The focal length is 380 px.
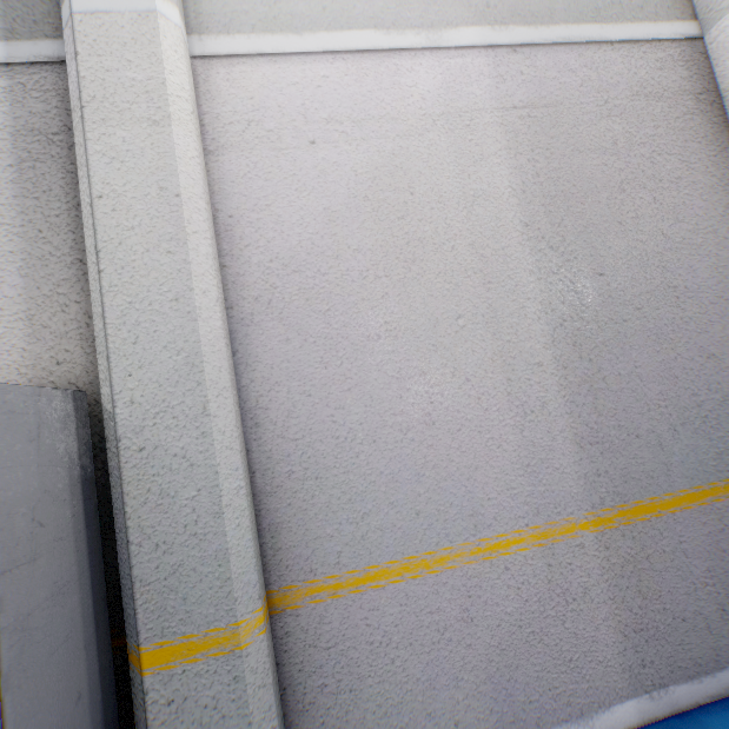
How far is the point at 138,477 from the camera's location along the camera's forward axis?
1.61 meters

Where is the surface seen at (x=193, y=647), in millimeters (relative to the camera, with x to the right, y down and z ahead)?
(-706, 1167, 1555)

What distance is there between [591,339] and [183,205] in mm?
2331

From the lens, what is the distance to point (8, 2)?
202 cm

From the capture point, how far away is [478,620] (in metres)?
1.95

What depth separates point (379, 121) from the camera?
2230mm

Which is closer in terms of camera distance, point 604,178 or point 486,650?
point 486,650

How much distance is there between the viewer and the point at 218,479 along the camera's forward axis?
165 centimetres

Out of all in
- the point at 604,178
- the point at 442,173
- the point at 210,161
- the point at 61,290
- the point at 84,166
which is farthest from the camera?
the point at 604,178

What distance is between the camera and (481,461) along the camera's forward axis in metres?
2.06

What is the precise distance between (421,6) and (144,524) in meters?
3.29

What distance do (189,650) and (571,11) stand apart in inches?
167

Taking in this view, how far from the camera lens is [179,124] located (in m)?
1.86

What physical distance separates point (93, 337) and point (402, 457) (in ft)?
5.50

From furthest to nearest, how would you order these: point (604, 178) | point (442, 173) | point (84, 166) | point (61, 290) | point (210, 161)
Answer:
point (604, 178) > point (442, 173) > point (210, 161) > point (61, 290) > point (84, 166)

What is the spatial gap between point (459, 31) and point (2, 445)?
3207 millimetres

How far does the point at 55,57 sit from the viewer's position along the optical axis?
2019 mm

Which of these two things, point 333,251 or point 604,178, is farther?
point 604,178

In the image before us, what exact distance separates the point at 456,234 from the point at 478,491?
4.77ft

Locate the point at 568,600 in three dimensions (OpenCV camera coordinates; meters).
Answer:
(1.09, 1.26, 2.02)

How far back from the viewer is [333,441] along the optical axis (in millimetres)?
1964

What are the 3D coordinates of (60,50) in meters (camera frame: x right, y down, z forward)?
(-1.65, -1.70, 2.03)

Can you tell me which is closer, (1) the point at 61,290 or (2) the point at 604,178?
(1) the point at 61,290
